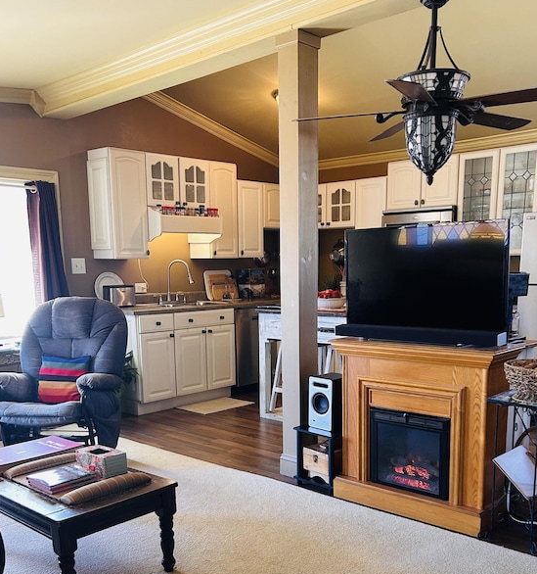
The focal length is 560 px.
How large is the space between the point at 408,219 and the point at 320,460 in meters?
3.23

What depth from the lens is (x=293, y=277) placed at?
3.35 meters

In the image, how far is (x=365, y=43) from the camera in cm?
420

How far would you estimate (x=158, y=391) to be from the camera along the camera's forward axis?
4.93m

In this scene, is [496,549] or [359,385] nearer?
[496,549]

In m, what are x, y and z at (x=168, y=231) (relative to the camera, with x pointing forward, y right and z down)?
(5.20, -0.93, -0.51)

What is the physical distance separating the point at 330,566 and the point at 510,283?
1.66 m

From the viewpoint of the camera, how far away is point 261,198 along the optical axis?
20.3 feet

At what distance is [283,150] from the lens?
3377mm

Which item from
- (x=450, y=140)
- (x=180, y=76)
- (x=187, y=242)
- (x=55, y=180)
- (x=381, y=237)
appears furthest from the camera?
(x=187, y=242)

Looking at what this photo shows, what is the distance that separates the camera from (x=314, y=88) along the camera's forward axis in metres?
3.35

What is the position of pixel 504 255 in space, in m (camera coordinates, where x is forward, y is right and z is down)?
(2.68, 1.14, -0.15)

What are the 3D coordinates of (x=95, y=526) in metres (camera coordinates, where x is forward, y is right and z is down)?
(2.14, -0.67, 0.92)

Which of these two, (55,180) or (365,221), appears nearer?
(55,180)

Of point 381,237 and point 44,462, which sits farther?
point 381,237

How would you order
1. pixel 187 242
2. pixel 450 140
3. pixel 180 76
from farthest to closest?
pixel 187 242 → pixel 180 76 → pixel 450 140

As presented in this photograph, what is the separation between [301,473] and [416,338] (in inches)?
44.4

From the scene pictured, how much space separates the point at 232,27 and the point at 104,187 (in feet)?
7.03

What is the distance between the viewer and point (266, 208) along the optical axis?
6.23 metres

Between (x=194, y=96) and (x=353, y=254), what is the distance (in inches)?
128

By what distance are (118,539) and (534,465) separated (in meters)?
2.02

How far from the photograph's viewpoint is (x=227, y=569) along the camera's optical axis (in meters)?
2.42

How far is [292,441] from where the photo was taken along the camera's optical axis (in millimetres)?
3470
